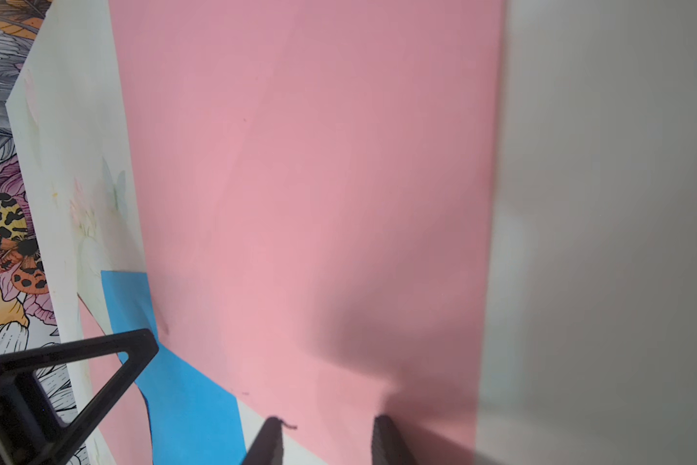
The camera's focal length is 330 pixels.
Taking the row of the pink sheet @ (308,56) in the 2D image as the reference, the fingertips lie below it.
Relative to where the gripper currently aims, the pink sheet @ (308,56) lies 0.006 m to the left and 0.090 m up.
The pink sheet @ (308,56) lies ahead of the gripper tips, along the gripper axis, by 0.033 m.
